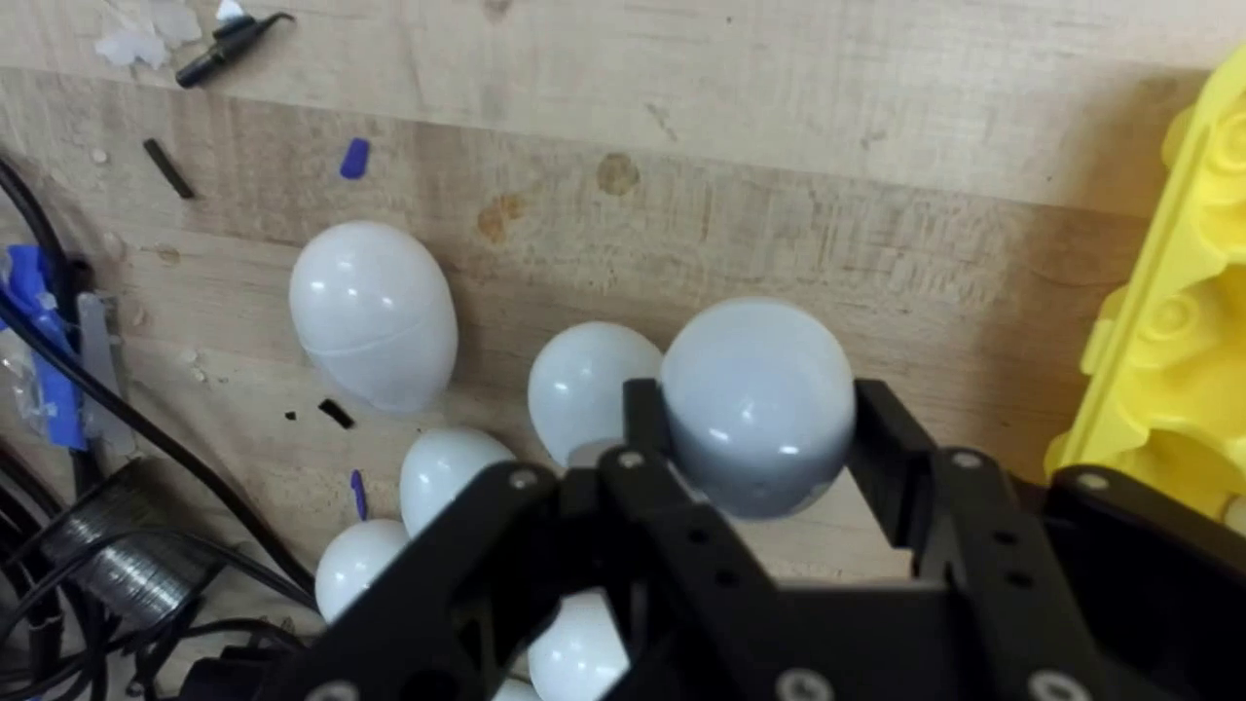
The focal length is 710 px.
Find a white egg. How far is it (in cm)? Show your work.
Location: (764, 404)
Edge pixels: (738, 299), (787, 515)
Size in pixels = √((787 - 738)² + (515 - 299)²) = 221 px
Actual size ≈ 4.8 cm
Depth = focal length × actual size / size in pixels = 710 × 4.8 / 221 = 15.4 cm
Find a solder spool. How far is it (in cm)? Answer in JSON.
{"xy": [131, 551], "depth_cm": 27.0}
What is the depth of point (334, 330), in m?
0.201
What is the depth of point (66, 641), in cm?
34.7
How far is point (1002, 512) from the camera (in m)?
0.104
